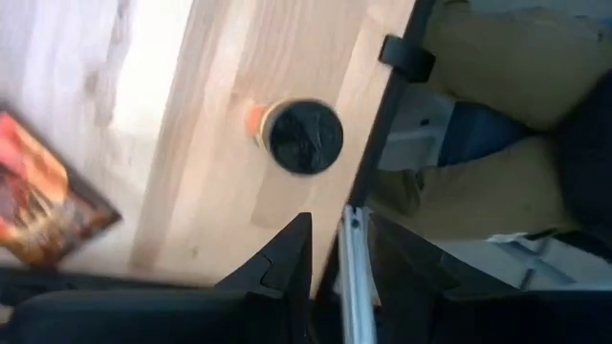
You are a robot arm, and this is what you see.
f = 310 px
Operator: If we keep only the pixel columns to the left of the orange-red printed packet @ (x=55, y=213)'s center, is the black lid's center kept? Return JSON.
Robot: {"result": "no"}
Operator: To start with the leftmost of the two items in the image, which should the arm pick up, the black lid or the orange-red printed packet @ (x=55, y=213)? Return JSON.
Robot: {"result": "the orange-red printed packet"}
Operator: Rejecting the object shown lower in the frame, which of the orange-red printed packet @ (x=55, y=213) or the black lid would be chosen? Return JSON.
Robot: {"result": "the black lid"}
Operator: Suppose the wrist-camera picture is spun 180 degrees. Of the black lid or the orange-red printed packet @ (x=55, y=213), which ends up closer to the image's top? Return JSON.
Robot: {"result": "the orange-red printed packet"}
